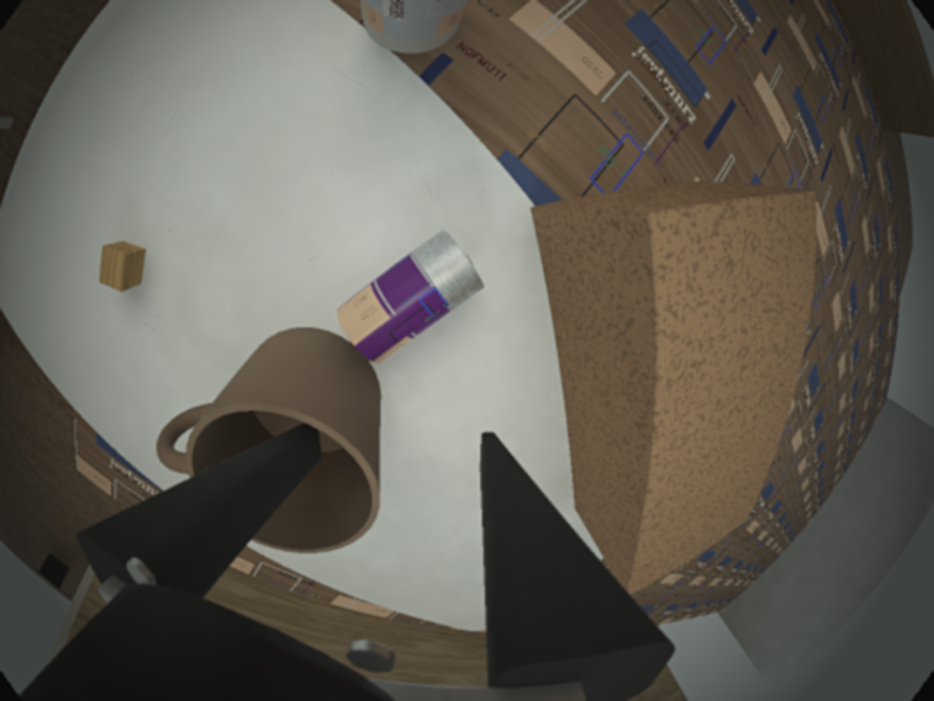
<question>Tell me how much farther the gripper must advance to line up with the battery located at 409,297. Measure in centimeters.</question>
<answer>2.9 centimeters</answer>
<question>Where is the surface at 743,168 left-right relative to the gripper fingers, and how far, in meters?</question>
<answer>right: 0.234 meters</answer>
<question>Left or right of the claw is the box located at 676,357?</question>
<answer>right</answer>
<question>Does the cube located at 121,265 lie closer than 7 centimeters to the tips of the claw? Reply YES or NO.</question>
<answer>NO</answer>
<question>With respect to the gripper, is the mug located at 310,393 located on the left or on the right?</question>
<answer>left</answer>
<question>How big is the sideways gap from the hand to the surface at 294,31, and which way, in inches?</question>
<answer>left: 2.4 inches</answer>
